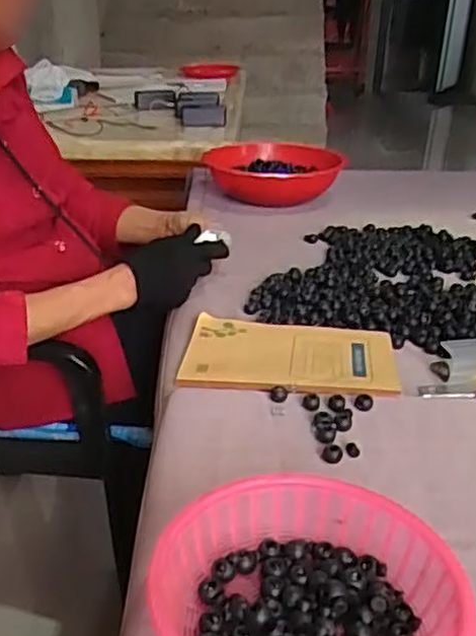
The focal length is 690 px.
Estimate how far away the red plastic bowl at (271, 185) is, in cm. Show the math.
Endpoints: (203, 165), (345, 165)
Real size ≈ 24.9 cm
Apparent size = 345 − 203 = 142 px
Depth = focal length × real size ÷ apparent size = 690 × 24.9 ÷ 142 = 121.0 cm
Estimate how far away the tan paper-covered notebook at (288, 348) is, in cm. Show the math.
Endpoints: (185, 350), (396, 364)
Real size ≈ 21.3 cm
Apparent size = √((396 − 185)² + (364 − 350)²) = 211 px
Depth = focal length × real size ÷ apparent size = 690 × 21.3 ÷ 211 = 69.7 cm
